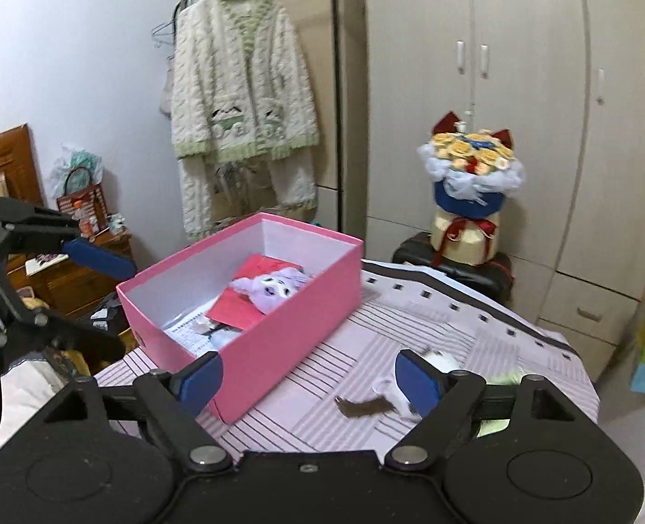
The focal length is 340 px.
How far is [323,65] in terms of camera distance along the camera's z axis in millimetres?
1155

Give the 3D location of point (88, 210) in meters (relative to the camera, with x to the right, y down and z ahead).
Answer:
(-0.911, -0.215, 1.097)

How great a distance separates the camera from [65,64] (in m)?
0.962

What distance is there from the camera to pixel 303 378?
0.398m

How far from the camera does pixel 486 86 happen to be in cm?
79.8

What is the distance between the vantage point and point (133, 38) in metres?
1.140

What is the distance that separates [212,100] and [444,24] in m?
0.760

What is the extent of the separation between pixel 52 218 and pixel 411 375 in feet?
0.824

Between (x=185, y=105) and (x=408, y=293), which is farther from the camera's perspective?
(x=185, y=105)

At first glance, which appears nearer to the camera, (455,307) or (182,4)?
(455,307)

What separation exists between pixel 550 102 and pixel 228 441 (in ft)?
3.414

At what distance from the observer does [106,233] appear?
1.140 meters

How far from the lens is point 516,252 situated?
948 millimetres

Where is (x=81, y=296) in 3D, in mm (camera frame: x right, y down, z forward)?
(-920, 119, 1065)

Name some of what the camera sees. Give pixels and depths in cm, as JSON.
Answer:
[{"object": "box", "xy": [294, 324], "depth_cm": 37.7}, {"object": "wardrobe", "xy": [541, 100], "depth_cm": 71.9}, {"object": "flower bouquet", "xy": [470, 178], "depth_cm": 70.2}]

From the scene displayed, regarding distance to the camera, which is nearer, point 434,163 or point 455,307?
point 455,307

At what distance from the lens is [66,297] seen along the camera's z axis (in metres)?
1.015

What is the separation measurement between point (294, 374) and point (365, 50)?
126.1cm
